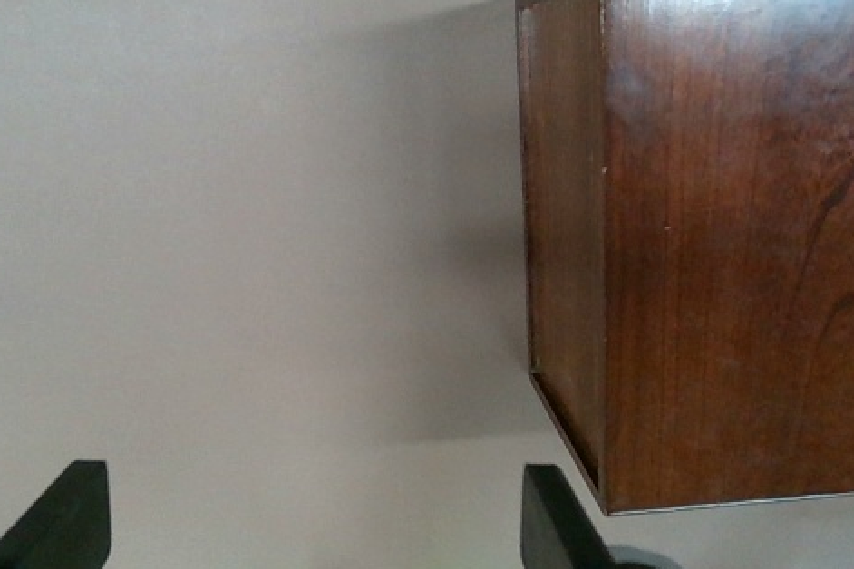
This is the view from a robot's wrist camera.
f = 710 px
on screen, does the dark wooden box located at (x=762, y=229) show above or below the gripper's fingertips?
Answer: Above.
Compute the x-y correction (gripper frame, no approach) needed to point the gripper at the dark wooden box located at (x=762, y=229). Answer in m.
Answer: Right by 0.251 m, up by 0.044 m.
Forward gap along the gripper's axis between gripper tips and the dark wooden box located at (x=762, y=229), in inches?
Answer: Approximately 10.2 in.
